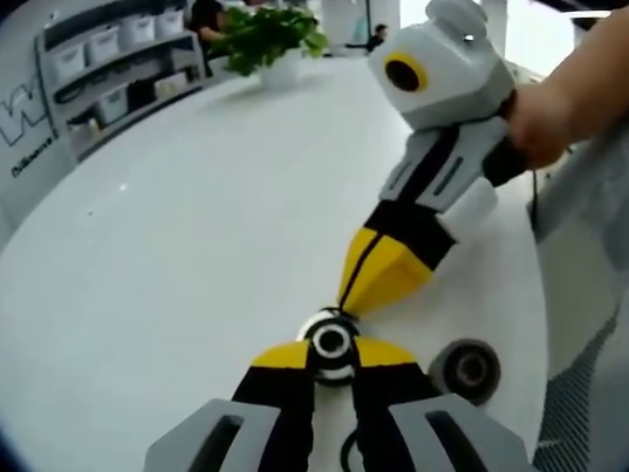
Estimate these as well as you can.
**Question:** Is it the spot at (x=230, y=162) or the small metal wheel at (x=330, y=341) that's farther from the camera?
A) the spot at (x=230, y=162)
B) the small metal wheel at (x=330, y=341)
**Answer:** A)

**Question:** Is it the spot at (x=241, y=320) or the spot at (x=280, y=230) that's farther from the camera?
A) the spot at (x=280, y=230)
B) the spot at (x=241, y=320)
**Answer:** A)

**Question:** Is it the spot at (x=245, y=385) or the spot at (x=443, y=178) that's farther from the camera?
A) the spot at (x=443, y=178)
B) the spot at (x=245, y=385)
**Answer:** A)

**Question:** Is it the spot at (x=236, y=232) or the spot at (x=233, y=87) that's farther from the camera?
A) the spot at (x=236, y=232)
B) the spot at (x=233, y=87)
**Answer:** B)

